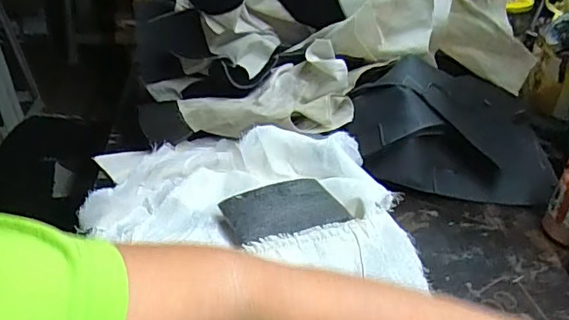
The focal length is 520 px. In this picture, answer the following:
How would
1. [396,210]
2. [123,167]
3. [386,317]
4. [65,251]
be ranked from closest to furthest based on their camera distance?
[65,251] → [386,317] → [396,210] → [123,167]

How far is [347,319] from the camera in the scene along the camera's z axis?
246 millimetres

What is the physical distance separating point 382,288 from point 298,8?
0.532 m

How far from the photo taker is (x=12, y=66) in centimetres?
259.6

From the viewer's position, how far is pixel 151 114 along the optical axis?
0.677m

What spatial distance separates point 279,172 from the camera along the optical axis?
0.551 meters

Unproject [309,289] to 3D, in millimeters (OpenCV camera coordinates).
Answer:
(12, 63, 250)

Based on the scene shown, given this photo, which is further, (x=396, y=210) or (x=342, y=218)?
(x=396, y=210)

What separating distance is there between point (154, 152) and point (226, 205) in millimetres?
185

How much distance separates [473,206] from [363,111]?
153mm

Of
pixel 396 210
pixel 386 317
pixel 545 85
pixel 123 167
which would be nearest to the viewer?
pixel 386 317

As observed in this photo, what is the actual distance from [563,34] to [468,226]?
0.260 m

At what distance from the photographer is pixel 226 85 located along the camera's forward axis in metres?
0.654

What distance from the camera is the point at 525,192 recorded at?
55.3cm

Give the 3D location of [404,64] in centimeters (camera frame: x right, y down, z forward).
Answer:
(13.0, -10.3, 58.6)

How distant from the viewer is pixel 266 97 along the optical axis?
0.629 meters

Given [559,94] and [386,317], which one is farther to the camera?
[559,94]

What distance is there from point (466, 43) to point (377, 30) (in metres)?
0.106

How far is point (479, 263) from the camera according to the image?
1.589 feet

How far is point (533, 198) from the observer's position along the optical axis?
55.3 cm

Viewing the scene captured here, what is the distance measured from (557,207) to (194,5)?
1.484 feet

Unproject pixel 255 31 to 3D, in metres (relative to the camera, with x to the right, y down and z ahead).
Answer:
(-0.039, -0.164, 0.671)

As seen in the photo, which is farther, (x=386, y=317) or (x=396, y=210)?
(x=396, y=210)
